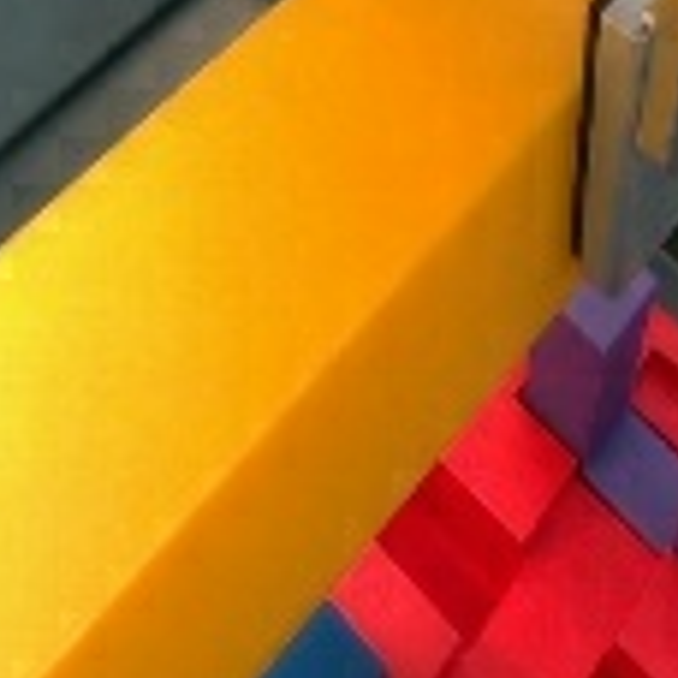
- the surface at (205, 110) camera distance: 4.6 inches
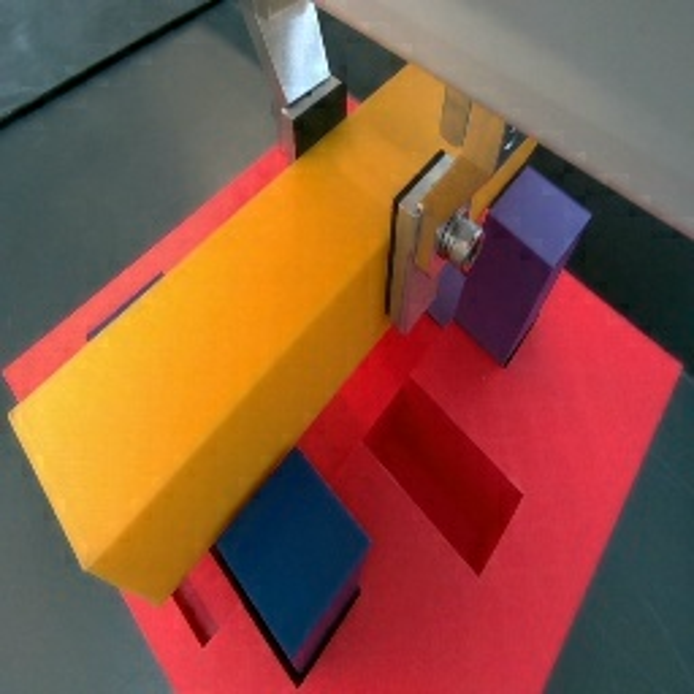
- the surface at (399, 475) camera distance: 8.9 inches
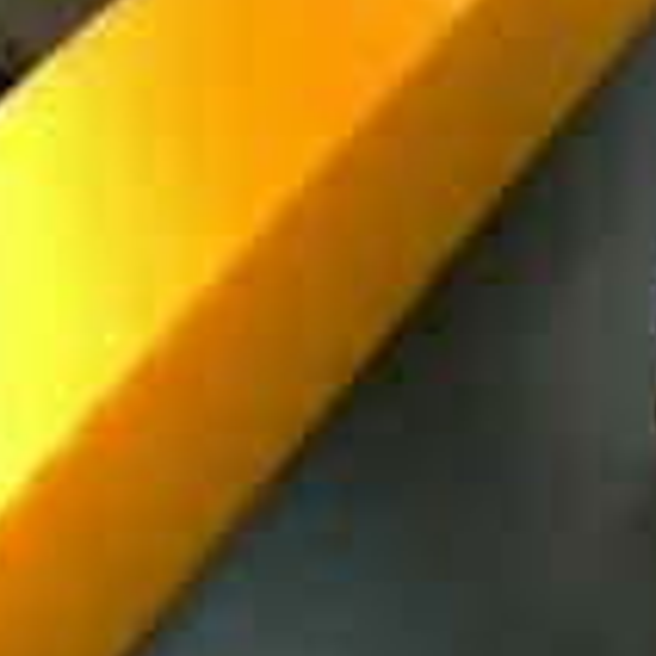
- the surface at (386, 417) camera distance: 5.7 inches
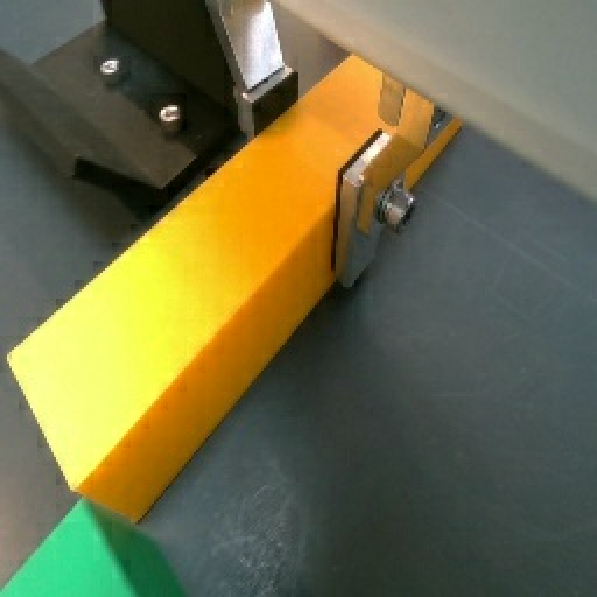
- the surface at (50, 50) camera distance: 8.9 inches
